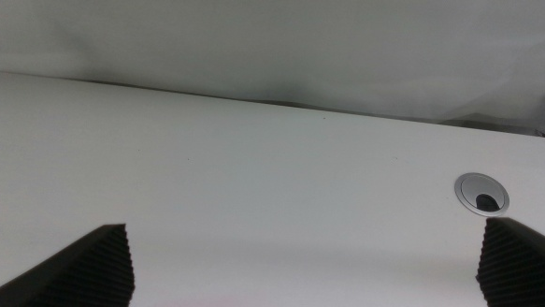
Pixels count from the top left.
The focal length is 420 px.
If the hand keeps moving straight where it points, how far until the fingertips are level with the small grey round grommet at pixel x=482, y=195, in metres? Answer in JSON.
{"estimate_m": 0.294}

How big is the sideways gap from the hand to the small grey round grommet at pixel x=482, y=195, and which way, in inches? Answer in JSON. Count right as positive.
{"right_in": 7.5}

